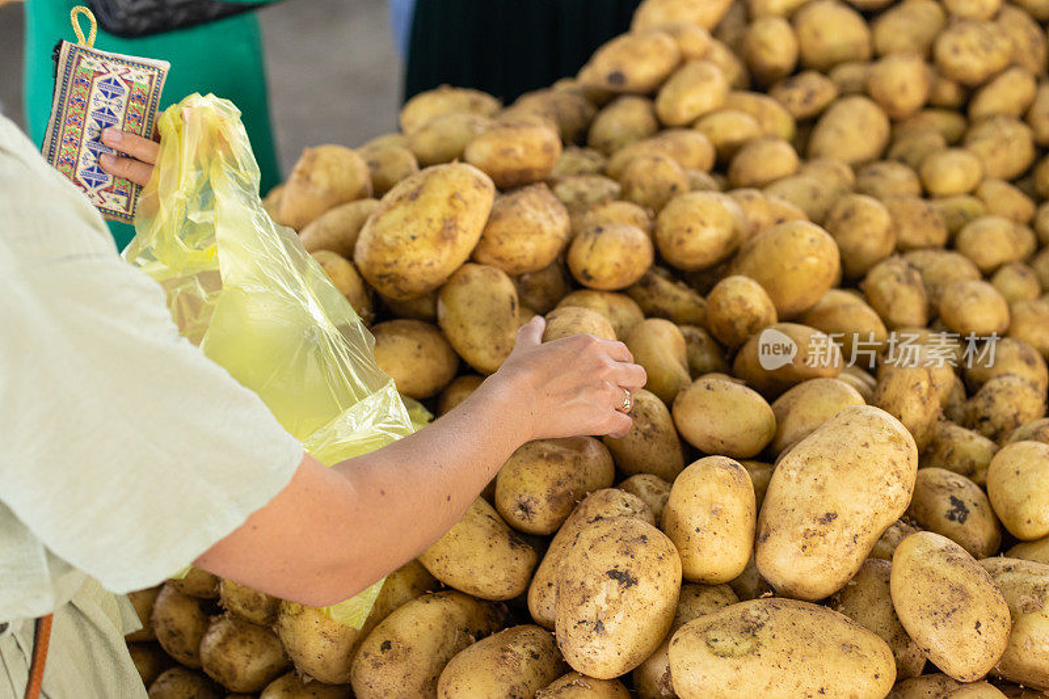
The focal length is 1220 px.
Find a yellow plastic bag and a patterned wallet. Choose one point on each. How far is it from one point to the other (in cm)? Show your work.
Yellow plastic bag: at (258, 295), depth ≈ 85.4 cm
Patterned wallet: at (97, 110), depth ≈ 84.0 cm
Gap across the image ≈ 16.7 cm
Depth gap = 85.4 - 84.0 = 1.4 cm
Distance = √(gap across the image² + depth gap²) = √(16.7² + 1.4²) = 16.8 cm
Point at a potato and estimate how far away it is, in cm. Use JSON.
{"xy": [839, 514], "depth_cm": 79.1}
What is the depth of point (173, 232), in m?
0.868
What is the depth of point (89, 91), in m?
0.832
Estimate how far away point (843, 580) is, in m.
0.800
